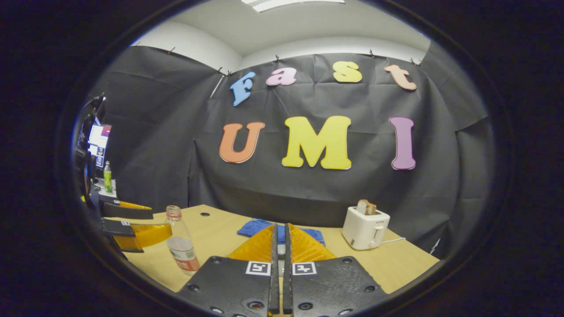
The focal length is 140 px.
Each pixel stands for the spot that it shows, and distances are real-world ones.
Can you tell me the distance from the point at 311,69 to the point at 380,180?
93.9 cm

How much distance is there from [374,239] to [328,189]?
340mm

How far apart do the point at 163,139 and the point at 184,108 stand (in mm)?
337

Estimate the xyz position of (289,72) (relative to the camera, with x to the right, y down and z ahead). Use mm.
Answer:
(43, -768, 880)

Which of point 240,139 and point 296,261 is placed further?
point 240,139

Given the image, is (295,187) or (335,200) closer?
(335,200)

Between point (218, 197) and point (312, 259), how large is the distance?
879mm

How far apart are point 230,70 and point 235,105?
0.758 m

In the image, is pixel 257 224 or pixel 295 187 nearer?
pixel 257 224

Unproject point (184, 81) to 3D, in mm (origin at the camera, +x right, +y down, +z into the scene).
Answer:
(-864, -800, 816)

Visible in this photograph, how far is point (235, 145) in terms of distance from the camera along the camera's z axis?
0.841m

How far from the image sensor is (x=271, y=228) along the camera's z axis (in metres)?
0.129

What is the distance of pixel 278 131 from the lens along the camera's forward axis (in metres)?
0.779

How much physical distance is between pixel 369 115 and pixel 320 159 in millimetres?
380

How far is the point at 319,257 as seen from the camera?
7.4 centimetres

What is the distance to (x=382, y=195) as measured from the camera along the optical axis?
1.747 ft

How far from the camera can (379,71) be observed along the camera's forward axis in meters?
0.605

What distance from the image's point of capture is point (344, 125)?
2.127 ft

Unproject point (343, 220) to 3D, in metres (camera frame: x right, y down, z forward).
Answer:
(0.294, 0.327, 0.594)

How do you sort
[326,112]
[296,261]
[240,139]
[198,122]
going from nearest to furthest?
[296,261]
[326,112]
[240,139]
[198,122]

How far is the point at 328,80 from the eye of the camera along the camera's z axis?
750 millimetres

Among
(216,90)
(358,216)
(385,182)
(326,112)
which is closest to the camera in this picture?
(358,216)

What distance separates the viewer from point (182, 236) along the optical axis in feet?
0.580
